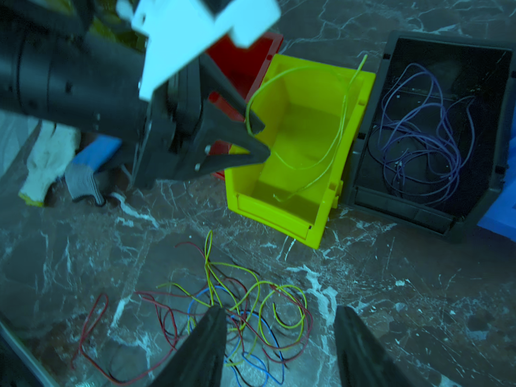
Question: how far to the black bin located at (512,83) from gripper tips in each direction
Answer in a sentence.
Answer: The move is 21.0 cm right, 7.1 cm up and 16.4 cm forward.

